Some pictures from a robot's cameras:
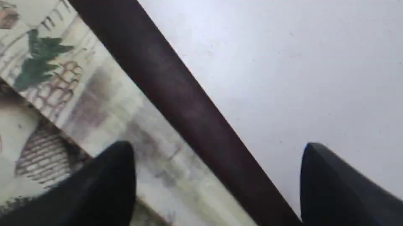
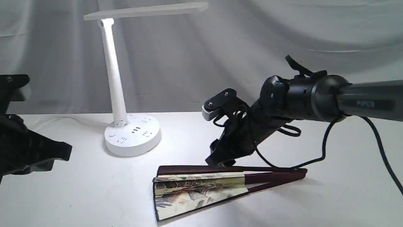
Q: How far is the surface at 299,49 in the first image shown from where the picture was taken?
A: roughly 193 millimeters
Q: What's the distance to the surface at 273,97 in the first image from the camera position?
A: roughly 188 millimeters
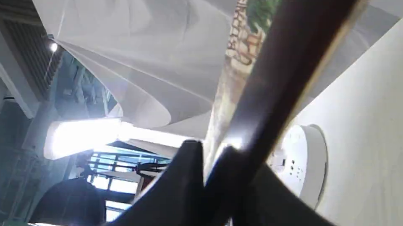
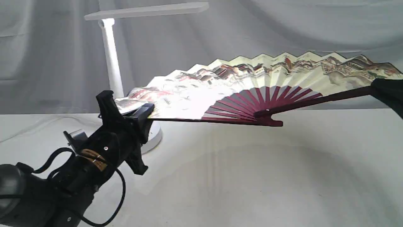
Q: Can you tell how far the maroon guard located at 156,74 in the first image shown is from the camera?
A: roughly 189 millimeters
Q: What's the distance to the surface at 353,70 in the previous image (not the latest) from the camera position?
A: roughly 544 millimeters
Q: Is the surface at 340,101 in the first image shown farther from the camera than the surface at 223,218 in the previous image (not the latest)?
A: yes
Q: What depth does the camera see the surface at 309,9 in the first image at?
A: roughly 196 millimeters
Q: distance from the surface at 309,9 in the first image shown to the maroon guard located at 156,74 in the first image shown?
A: roughly 88 millimeters
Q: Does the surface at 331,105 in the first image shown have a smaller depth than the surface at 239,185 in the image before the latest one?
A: no
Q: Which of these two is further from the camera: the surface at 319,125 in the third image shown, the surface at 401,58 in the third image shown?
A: the surface at 319,125 in the third image shown
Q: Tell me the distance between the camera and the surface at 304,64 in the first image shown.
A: roughly 191 millimeters
